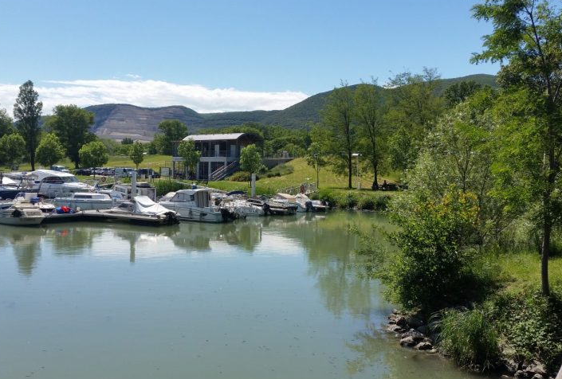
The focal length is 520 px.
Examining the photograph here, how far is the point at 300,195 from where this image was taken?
52.2 meters

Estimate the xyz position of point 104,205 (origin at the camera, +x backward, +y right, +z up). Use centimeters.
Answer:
(-4388, -1513, -140)

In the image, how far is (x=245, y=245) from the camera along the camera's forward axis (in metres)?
31.5

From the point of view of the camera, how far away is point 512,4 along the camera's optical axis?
1300cm

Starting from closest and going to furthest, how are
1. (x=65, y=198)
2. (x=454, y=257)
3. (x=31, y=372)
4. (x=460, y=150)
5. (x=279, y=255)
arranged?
1. (x=31, y=372)
2. (x=454, y=257)
3. (x=460, y=150)
4. (x=279, y=255)
5. (x=65, y=198)

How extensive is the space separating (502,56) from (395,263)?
6.28 meters

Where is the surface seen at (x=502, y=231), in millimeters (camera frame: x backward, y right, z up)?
(-17809, 7582, -1436)

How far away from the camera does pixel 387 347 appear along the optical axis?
13837 millimetres

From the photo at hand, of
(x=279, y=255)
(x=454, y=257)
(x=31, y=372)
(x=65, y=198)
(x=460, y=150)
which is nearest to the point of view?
(x=31, y=372)

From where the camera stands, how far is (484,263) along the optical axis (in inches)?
594

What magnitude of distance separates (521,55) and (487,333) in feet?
23.0

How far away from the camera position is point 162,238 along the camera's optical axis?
1332 inches

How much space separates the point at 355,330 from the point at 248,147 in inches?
1956

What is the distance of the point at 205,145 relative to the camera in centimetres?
7430

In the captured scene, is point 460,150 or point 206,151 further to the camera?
point 206,151

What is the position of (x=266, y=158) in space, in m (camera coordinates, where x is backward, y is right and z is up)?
(-76.30, -2.14, 4.53)

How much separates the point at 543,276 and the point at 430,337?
10.6ft

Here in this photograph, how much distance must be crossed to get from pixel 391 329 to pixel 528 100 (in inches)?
283

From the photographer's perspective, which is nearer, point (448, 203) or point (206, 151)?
point (448, 203)

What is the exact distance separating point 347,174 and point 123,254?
3891 centimetres

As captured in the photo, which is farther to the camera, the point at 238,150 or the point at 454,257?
the point at 238,150

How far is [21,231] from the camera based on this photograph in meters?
35.2

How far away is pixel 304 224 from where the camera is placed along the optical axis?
138ft
